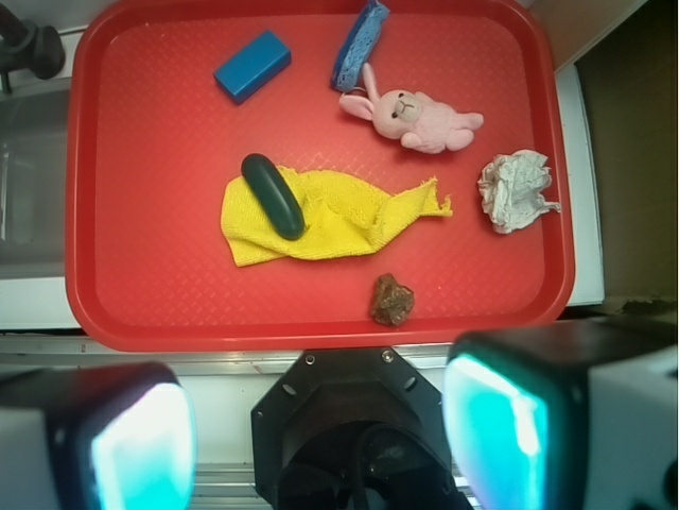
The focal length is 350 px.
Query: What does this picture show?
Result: A view from above a gripper shows a red tray holding a blue block, a blue sponge, a pink plush bunny, a crumpled white paper, a yellow cloth with a dark green elongated object on it, and a brown rock-like lump.
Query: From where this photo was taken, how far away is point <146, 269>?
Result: About 307 millimeters.
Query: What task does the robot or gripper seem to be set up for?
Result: Picking up objects from a tray
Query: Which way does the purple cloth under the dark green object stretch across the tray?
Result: The cloth is actually yellow, not purple, and it stretches from left to right across the middle of the tray.
